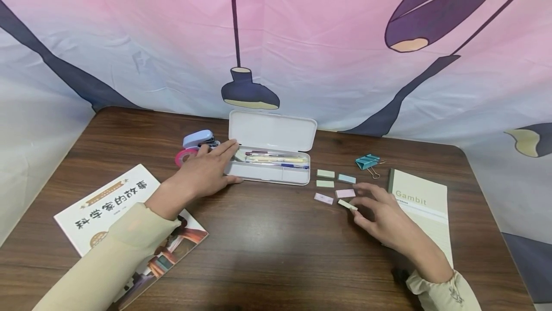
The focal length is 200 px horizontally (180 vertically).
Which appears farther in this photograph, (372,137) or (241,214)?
(372,137)

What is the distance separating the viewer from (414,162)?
537 millimetres

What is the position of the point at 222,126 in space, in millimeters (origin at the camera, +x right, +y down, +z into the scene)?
(-157, -84, 531)

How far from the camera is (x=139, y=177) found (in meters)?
0.425

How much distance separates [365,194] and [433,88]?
0.842ft

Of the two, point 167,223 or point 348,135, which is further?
point 348,135

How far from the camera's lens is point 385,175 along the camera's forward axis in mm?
510

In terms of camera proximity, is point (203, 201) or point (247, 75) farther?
point (203, 201)

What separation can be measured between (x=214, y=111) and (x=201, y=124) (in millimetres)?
63

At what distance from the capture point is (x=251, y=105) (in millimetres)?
421

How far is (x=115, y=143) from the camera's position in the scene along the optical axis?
0.475 metres

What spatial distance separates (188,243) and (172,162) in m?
0.198

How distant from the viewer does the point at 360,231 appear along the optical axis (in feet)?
1.427

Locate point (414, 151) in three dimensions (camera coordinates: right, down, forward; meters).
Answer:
(0.363, -0.011, 0.558)

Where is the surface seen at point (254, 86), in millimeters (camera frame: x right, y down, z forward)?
(-48, -131, 351)

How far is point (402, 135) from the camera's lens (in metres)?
0.542

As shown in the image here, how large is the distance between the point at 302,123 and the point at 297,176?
0.137 m

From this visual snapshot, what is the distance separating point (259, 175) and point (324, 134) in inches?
9.04

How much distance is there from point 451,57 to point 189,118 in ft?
1.793

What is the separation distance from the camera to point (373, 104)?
0.412m

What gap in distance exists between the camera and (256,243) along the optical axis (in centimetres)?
40.0

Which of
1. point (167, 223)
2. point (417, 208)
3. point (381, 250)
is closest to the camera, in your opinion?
point (167, 223)

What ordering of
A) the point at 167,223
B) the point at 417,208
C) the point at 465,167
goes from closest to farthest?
the point at 167,223 → the point at 417,208 → the point at 465,167
